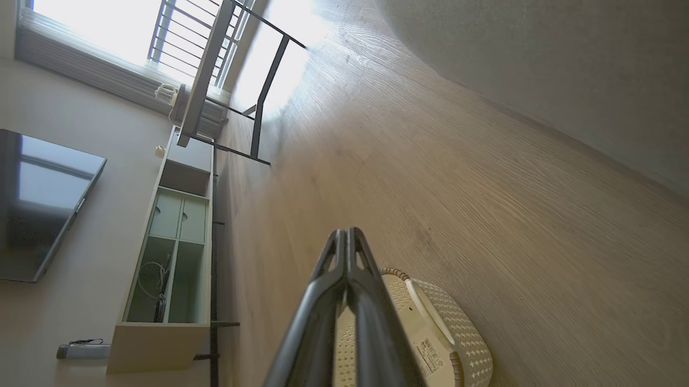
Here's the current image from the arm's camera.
Is the dark screen at (44, 204) further back in the scene than point (399, 225)? True or false?
True.

how far between the dark screen at (44, 204) and the low cabinet at (167, 252)
(Unit: metres)
0.79 meters.

Estimate depth: point (99, 42). (Unit: metres)
2.65 meters.

Measure point (547, 280) to point (300, 90), straight line. (Unit: metres)
1.33 meters.

How long would a straight line from point (280, 252) to point (250, 99) be? (Unit: metres)
1.73 meters.

Between point (280, 252) and the low cabinet at (167, 252), what's closest to the camera?
Point (280, 252).

